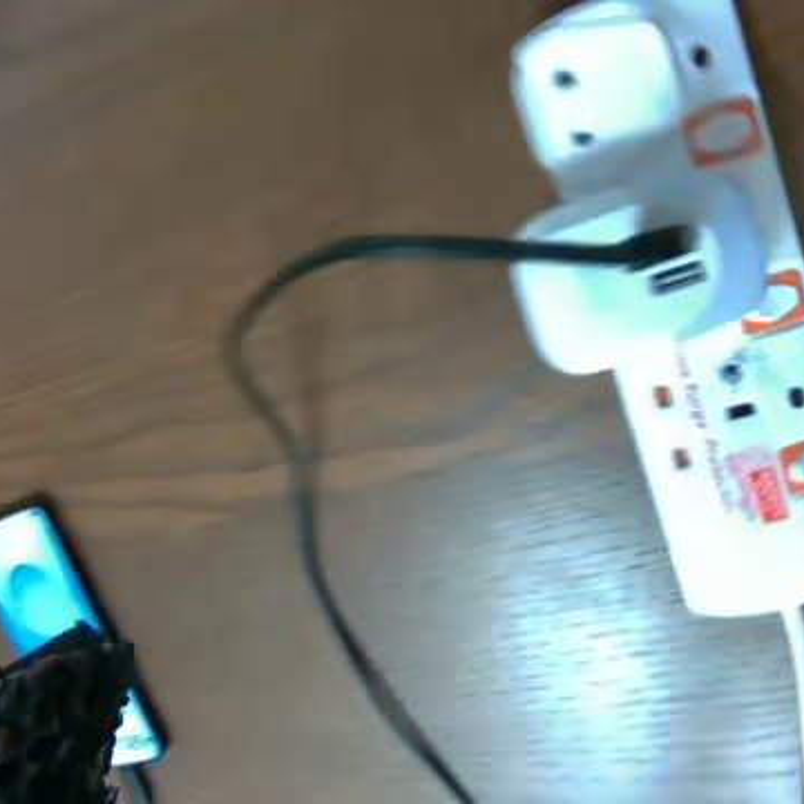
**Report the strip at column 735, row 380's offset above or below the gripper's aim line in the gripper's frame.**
0.8 inches down.

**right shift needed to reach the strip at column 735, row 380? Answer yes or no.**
Yes.

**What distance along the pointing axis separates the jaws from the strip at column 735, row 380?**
5.7 inches.

